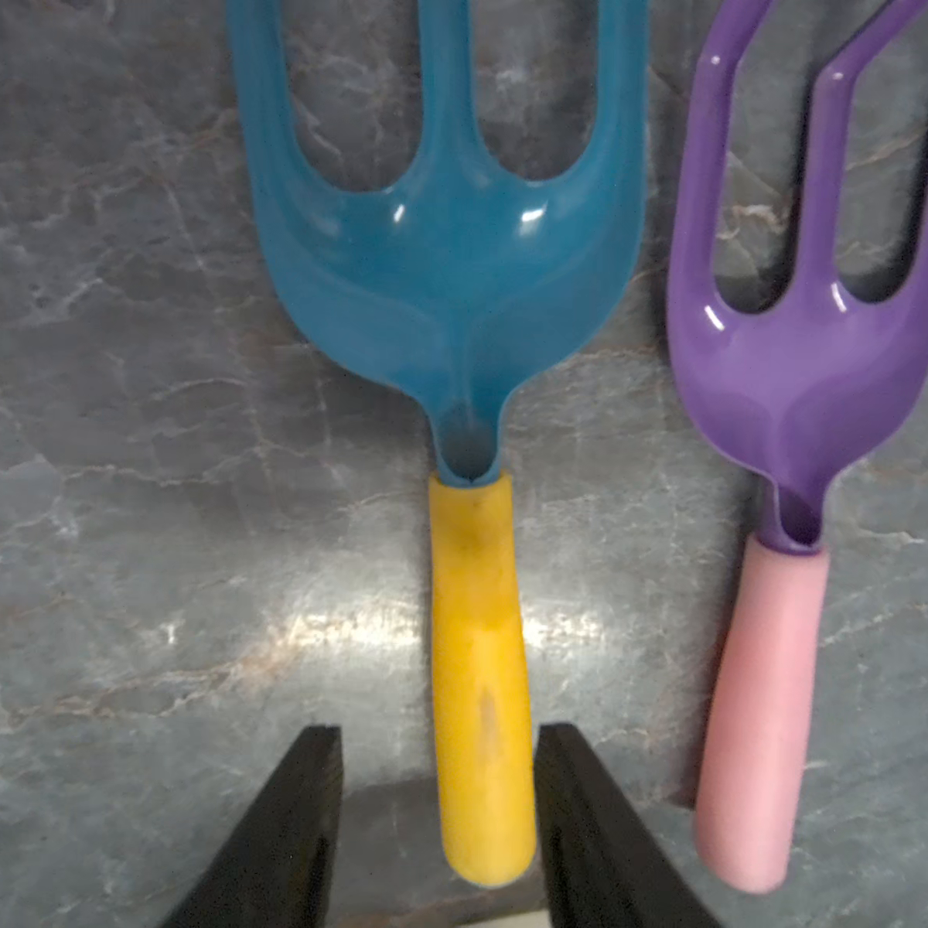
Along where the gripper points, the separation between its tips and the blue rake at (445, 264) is 4.5 cm.
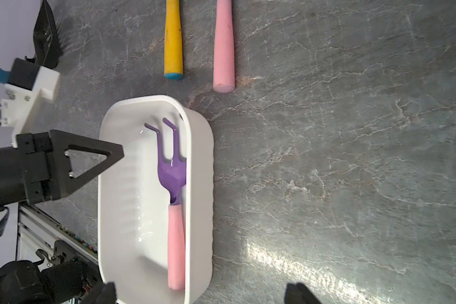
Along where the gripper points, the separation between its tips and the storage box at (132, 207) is 25.2 cm.
